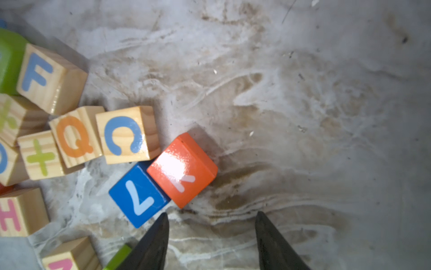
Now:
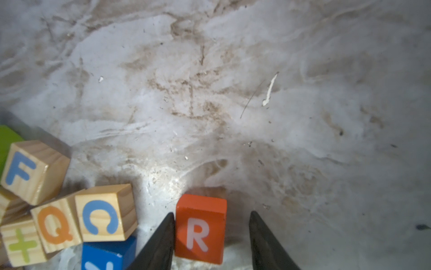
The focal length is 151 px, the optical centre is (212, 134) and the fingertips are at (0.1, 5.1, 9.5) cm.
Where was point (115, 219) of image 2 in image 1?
[139, 136]
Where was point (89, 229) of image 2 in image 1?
[111, 149]
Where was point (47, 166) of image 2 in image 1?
[65, 70]
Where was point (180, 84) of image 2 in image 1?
out of view
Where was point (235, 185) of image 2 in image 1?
[268, 103]
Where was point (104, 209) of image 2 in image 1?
[127, 125]
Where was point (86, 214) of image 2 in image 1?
[108, 133]
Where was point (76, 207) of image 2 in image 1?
[97, 125]
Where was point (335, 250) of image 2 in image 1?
[376, 180]
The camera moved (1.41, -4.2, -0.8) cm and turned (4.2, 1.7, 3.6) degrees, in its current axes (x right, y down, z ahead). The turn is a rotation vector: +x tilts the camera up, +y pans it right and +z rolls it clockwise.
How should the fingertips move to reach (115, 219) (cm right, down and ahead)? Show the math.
Same point in image 1: (139, 136)
Lens distortion: small
Without the rotation = (139, 136) rotated by (-4.2, -1.7, -3.6) degrees = (134, 152)
Parallax in y = 152 − 219 = -67 px
Pixels from centre = 152 − 134 = 18 px
Depth = (focal length × move down − pixels from centre × move ahead) / parallax = (151 × (-4.2) − 18 × (-0.8)) / (-67) = (-634.2 − (-14.4)) / (-67) = -619.8 / (-67) = 9.3 cm
Right of the camera ≈ -5.9 cm
Down from the camera ≈ 4.9 cm
From the fingertips = (right, down, depth) − fingertips = (-5.9, 4.9, 9.3) − (0.1, 5.1, 9.5) = (-6.0, -0.2, -0.2) cm
Between the fingers? no
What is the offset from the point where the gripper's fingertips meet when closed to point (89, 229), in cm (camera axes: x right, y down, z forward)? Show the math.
Same point in image 1: (111, 149)
Lens distortion: small, but non-square pixels can throw off triangulation
Estimated depth ≈ 9.5 cm
Right of the camera ≈ -7.8 cm
Down from the camera ≈ 5.6 cm
From the fingertips = (right, down, depth) − fingertips = (-7.8, 5.6, 9.5) − (0.1, 5.1, 9.5) = (-7.9, 0.5, 0.0) cm
Between the fingers? no
